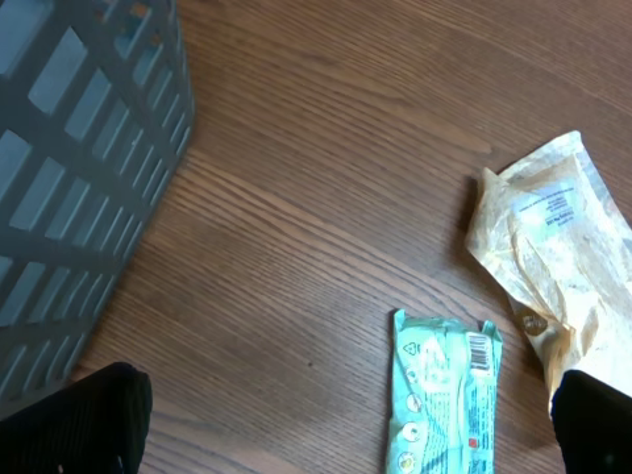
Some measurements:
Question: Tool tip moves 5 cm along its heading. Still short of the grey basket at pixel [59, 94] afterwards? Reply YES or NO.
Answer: YES

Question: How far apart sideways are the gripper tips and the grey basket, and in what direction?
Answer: My estimate is 9.3 cm to the left.

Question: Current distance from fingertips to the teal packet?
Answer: My estimate: 21.8 cm.

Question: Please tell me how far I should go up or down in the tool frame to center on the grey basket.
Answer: 5.4 cm up in the tool frame.

